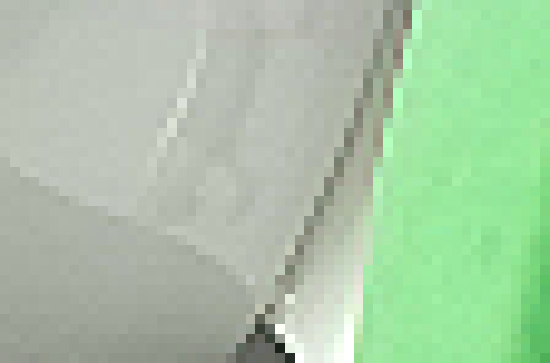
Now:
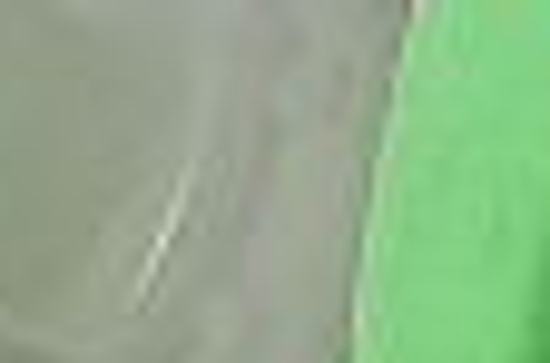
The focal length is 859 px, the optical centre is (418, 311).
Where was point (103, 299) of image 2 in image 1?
[126, 170]
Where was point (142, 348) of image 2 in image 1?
[156, 205]
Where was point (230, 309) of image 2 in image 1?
[223, 178]
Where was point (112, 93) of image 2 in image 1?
[129, 16]
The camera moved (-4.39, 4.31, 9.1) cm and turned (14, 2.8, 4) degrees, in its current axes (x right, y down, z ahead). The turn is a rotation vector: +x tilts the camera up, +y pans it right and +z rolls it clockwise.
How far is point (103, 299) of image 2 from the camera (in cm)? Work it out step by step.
In image 1: (126, 170)
Lens distortion: small
With the camera's turn undone = (126, 170) rotated by (-14, -2.8, -4) degrees = (79, 403)
Parallax in y = 403 - 299 = 104 px
Pixels from centre = 403 - 311 = 92 px
Depth = (focal length * move down - pixels from centre * move ahead) / parallax = (859 * 4.31 - 92 * 9.1) / 104 = (3702.29 - 837.2) / 104 = 2865.09 / 104 = 27.5 cm
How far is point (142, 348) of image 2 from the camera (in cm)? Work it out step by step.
In image 1: (156, 205)
Lens distortion: small
With the camera's turn undone = (156, 205) rotated by (-14, -2.8, -4) degrees = (109, 436)
Parallax in y = 436 - 348 = 88 px
Pixels from centre = 436 - 311 = 125 px
Depth = (focal length * move down - pixels from centre * move ahead) / parallax = (859 * 4.31 - 125 * 9.1) / 88 = (3702.29 - 1137.5) / 88 = 2564.79 / 88 = 29.1 cm
